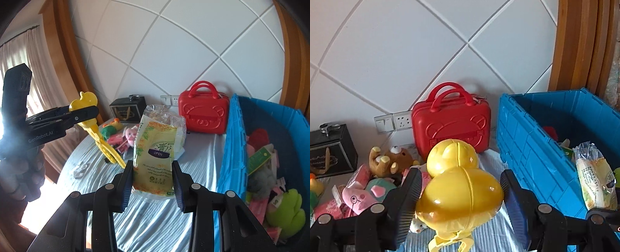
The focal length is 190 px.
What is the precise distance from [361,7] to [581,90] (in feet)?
2.912

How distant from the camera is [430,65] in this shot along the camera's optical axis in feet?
2.175

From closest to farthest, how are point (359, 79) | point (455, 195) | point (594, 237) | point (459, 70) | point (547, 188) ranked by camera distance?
point (594, 237) < point (455, 195) < point (547, 188) < point (359, 79) < point (459, 70)

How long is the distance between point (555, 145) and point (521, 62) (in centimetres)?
51.2

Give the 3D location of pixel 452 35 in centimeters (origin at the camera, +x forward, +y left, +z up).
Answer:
(62.8, 4.4, 33.2)

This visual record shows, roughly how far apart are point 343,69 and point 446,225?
0.676 m

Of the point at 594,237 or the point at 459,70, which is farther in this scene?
the point at 459,70

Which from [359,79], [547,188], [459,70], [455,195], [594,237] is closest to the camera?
[594,237]

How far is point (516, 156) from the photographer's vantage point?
548 millimetres

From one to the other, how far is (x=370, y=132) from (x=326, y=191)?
0.312 metres

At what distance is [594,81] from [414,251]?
3.316 ft

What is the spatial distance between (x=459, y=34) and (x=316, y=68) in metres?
0.560

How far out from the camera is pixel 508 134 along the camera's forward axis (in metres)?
0.590

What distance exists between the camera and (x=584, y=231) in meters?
0.063

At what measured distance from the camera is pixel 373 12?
19.14 inches

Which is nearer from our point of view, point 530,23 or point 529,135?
point 529,135

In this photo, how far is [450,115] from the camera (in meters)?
0.634

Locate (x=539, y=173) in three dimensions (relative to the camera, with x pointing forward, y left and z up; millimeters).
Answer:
(427, -186, -119)

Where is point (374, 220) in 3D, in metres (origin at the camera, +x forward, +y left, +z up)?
(0.066, 0.038, -0.041)

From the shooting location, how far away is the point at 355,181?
1.671ft

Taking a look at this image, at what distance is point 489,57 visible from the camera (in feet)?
2.363

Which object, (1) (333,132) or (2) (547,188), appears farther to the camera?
(1) (333,132)

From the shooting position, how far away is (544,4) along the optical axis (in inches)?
25.38
